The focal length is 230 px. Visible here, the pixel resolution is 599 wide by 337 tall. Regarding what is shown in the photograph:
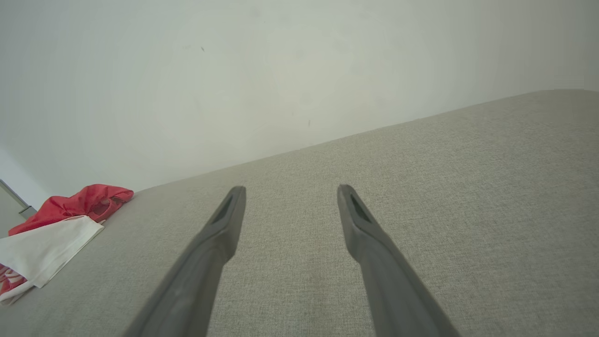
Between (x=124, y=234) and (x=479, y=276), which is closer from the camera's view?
(x=479, y=276)

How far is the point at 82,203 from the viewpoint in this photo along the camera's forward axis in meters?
0.468

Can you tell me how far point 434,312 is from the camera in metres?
0.054

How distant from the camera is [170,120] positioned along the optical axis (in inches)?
25.59

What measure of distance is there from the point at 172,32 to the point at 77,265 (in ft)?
1.741

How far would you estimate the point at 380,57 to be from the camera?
506mm

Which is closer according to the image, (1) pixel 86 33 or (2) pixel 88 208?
(2) pixel 88 208

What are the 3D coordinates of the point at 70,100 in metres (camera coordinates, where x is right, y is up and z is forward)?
(-0.704, 0.261, 0.652)

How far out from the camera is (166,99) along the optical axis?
0.618 m

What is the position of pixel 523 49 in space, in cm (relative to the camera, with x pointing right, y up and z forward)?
(47.4, 29.2, 45.8)

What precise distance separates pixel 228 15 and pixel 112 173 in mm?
670

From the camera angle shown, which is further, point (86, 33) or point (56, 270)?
point (86, 33)

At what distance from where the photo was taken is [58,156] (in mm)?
774

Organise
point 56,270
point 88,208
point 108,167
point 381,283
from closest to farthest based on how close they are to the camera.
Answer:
1. point 381,283
2. point 56,270
3. point 88,208
4. point 108,167

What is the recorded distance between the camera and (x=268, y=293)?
0.203 metres

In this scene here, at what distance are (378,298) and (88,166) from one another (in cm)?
106.6

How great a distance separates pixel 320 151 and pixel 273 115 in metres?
0.260

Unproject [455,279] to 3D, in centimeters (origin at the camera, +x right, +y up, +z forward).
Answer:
(11.2, -6.8, 16.4)

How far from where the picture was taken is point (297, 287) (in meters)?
0.199

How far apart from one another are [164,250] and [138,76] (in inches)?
21.30

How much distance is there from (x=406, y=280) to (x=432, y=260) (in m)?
0.143

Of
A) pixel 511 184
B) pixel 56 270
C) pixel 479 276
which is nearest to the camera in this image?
pixel 479 276

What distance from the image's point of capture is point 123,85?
61.2 centimetres
